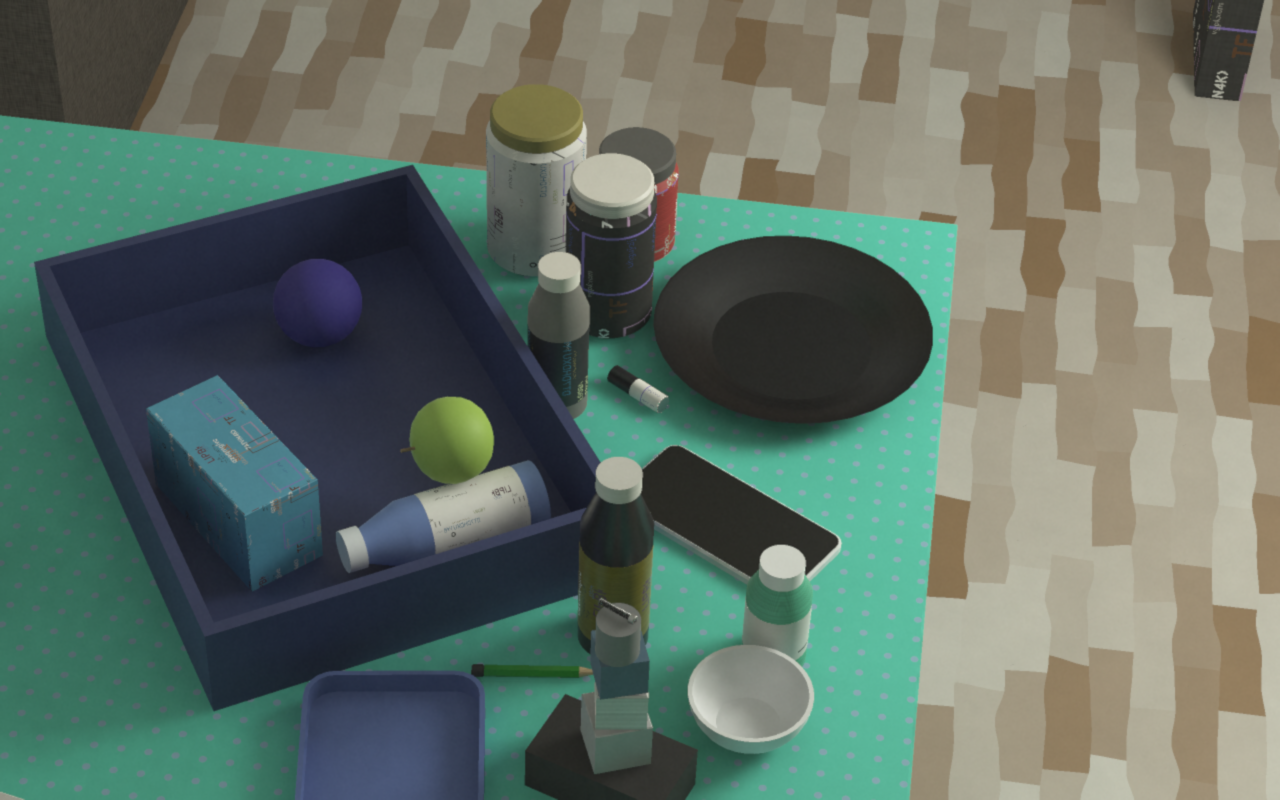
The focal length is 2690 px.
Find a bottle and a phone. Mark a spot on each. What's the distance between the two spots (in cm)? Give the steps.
Bottle: pixel (615, 547), depth ≈ 175.2 cm
Phone: pixel (727, 516), depth ≈ 191.9 cm
Difference in the image plane ≈ 7.9 cm
Depth difference = 191.9 − 175.2 = 16.7 cm
Straight-line distance = √(difference in the image plane² + depth difference²) = √(7.9² + 16.7²) = 18.5 cm
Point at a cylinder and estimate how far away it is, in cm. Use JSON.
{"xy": [617, 637], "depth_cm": 162.7}
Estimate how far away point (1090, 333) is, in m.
3.146
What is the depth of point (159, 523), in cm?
180.4
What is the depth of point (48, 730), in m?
1.769
